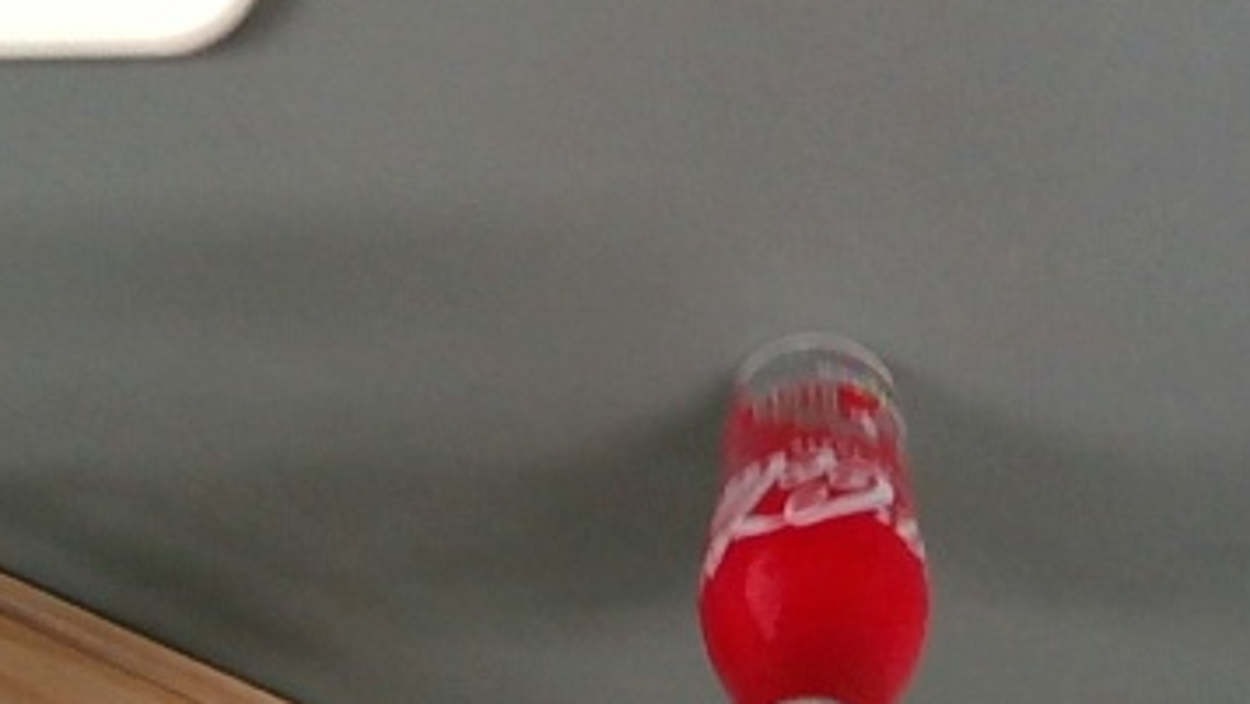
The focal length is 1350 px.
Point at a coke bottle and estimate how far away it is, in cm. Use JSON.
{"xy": [814, 572], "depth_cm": 28.3}
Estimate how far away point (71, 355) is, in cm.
40.4
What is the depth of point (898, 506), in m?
0.313
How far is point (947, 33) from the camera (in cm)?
37.1
